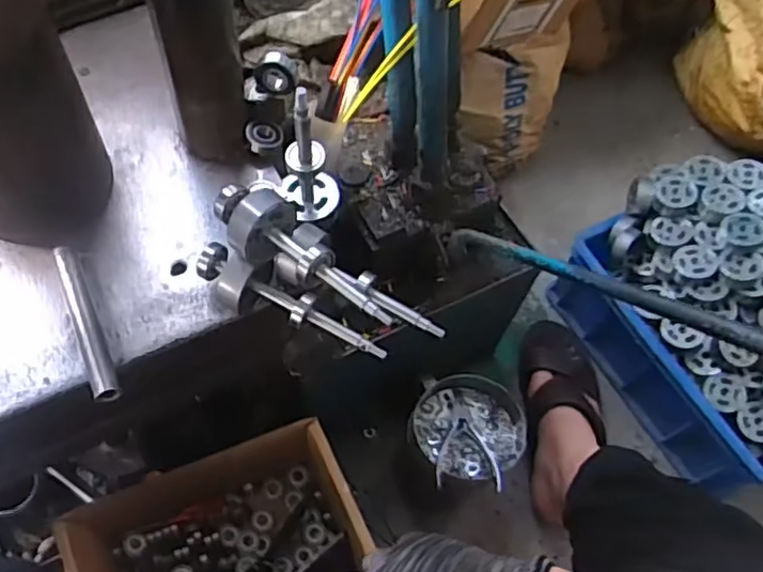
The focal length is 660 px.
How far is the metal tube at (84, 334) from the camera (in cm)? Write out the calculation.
Opposite edges: (65, 247), (110, 402)
Real size: about 12.9 cm
Size in the image = sqrt((110 - 65)^2 + (402 - 247)^2) = 161 px
Distance = focal length * real size / size in the image = 660 * 12.9 / 161 = 52.9 cm
